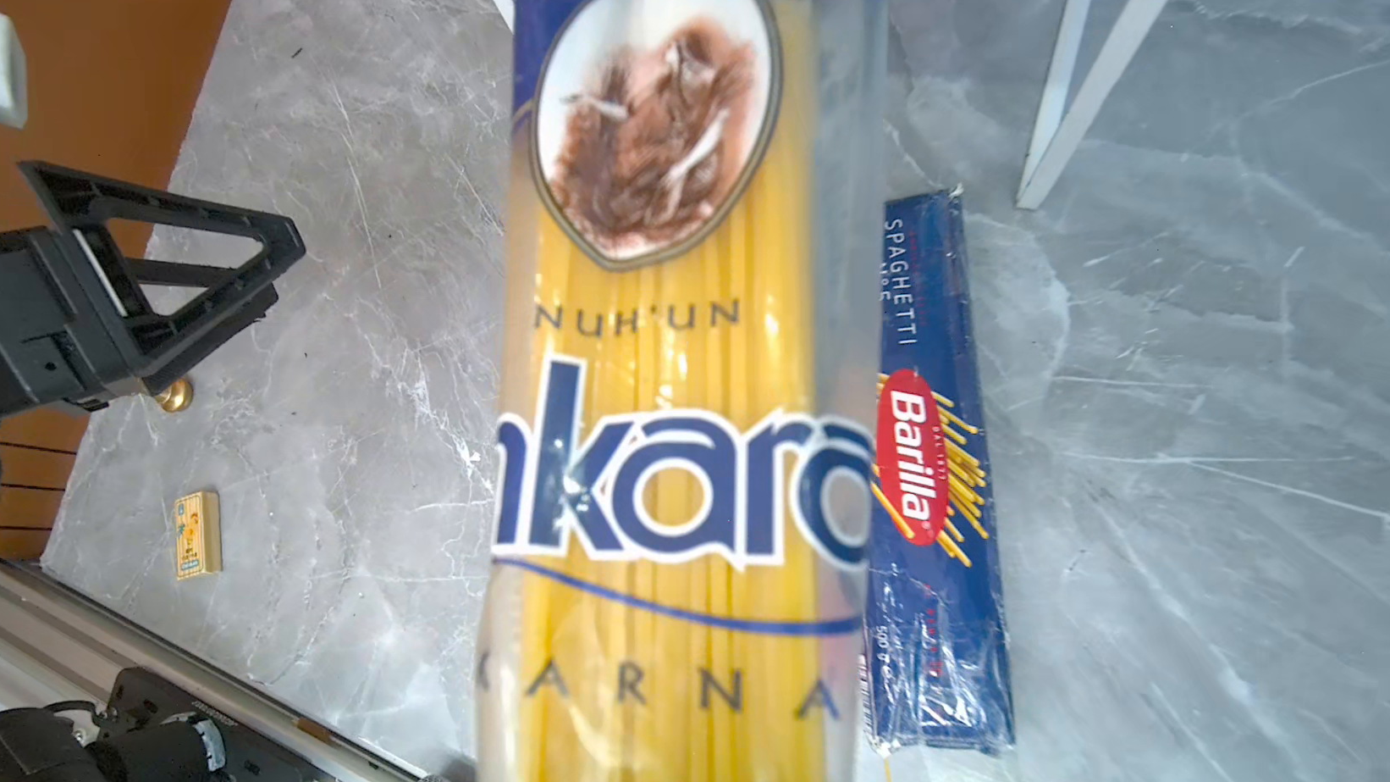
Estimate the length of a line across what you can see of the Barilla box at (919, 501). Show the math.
Physical span ≈ 26.2 cm
Edge pixels: (893, 201), (942, 747)
Span in the image = √((942 - 893)² + (747 - 201)²) = 548 px
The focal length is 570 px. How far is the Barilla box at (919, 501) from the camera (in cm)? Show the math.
Depth = focal length · physical span / span in the image = 570 · 26.2 / 548 = 27.3 cm
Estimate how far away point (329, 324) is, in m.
0.452
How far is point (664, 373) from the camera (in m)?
0.066
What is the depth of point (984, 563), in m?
0.273
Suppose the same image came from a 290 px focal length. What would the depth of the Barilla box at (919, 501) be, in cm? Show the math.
Depth = focal length · physical span / span in the image = 290 · 26.2 / 548 = 13.9 cm
